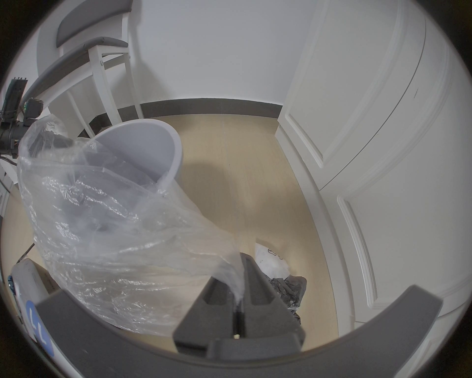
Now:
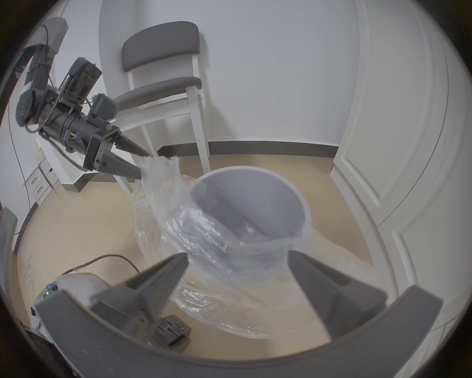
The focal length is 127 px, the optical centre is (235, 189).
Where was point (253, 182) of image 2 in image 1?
[146, 138]
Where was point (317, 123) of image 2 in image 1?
[264, 79]
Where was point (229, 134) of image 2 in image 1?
[163, 93]
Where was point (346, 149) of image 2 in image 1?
[291, 105]
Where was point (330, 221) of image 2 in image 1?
[267, 183]
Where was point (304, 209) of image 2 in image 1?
[173, 161]
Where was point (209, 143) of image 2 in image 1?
[142, 105]
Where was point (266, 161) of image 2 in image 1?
[205, 120]
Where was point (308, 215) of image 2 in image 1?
[173, 168]
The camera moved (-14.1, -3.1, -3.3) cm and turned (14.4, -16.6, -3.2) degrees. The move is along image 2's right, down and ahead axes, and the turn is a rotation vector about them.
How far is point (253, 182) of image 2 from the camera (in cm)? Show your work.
Match in image 1: (146, 138)
Lens distortion: too large to triangulate
Estimated depth: about 29.4 cm
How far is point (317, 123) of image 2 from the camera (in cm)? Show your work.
Match in image 1: (264, 79)
Lens distortion: too large to triangulate
Estimated depth: about 62.3 cm
